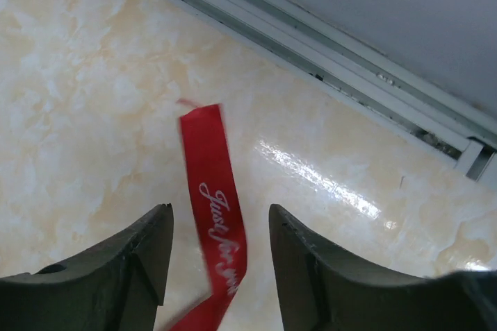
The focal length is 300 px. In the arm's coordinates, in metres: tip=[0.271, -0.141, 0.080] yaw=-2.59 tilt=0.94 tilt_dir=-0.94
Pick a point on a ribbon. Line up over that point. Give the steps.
Ribbon: at (210, 180)
Spot straight below the gripper: (230, 203)
Error right in the picture ≈ -0.013 m
Error up in the picture ≈ 0.016 m
Picture right, in the arm's axes = (cos(yaw), sin(yaw)) = (cos(-2.59), sin(-2.59)) = (-0.852, -0.524)
Picture up, in the arm's axes = (-sin(yaw), cos(yaw)) = (0.524, -0.852)
Move = error right × picture right + error up × picture up = -0.013 × (-0.852, -0.524) + 0.016 × (0.524, -0.852) = (0.019, -0.007) m
Target = tip + move = (0.271, -0.141) + (0.019, -0.007) = (0.290, -0.148) m
Distance to move = √(0.019² + (-0.007)²) = 0.02025 m
Lined up to begin with (within 0.02 m)? 0.02025 ≥ 0.02, so no
